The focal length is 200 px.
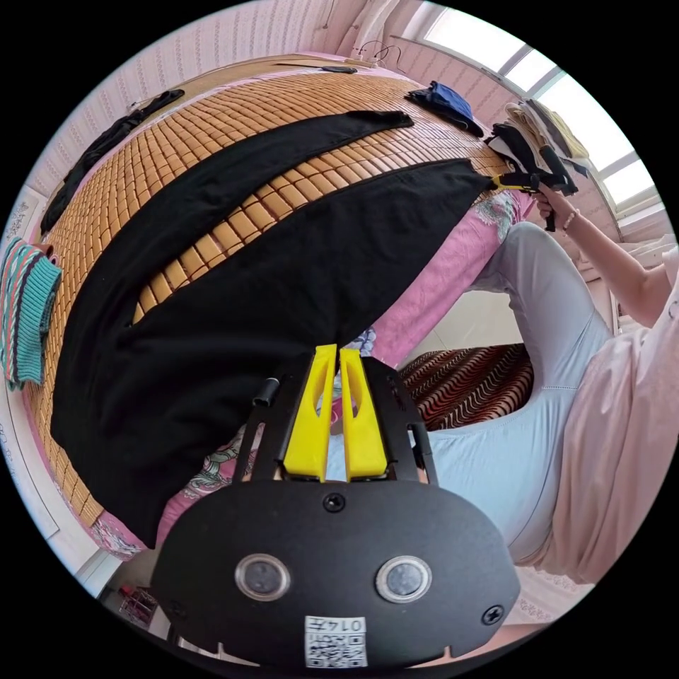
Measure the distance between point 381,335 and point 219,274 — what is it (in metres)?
0.16

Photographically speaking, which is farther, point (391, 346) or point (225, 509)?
point (391, 346)

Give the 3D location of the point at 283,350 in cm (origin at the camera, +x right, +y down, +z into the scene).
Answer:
(-4.8, 0.4, 15.9)

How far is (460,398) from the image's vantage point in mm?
307

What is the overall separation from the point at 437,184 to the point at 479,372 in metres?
0.34

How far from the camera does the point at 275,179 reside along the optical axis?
17.2 cm

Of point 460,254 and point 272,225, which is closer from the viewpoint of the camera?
point 272,225

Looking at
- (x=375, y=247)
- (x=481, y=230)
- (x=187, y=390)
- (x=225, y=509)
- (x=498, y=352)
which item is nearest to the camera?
(x=225, y=509)

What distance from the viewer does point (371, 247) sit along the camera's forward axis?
18.4cm

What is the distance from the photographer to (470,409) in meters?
0.27

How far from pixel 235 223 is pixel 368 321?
0.549 feet

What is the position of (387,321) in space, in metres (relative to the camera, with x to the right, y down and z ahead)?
(0.045, -0.024, 0.188)

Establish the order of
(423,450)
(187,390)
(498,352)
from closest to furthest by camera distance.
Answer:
1. (423,450)
2. (187,390)
3. (498,352)

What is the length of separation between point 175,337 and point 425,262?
0.26 meters

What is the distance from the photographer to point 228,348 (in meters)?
0.14

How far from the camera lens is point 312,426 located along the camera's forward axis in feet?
0.24

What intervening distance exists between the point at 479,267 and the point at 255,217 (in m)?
0.31

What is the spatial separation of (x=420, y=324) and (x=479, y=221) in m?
0.22

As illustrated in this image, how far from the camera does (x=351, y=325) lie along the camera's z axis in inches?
6.99

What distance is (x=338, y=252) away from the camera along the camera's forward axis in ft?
0.57

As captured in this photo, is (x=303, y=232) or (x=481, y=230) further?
(x=481, y=230)

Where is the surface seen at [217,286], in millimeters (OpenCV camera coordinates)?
(-107, -51, 148)

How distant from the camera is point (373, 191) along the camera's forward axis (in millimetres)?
192
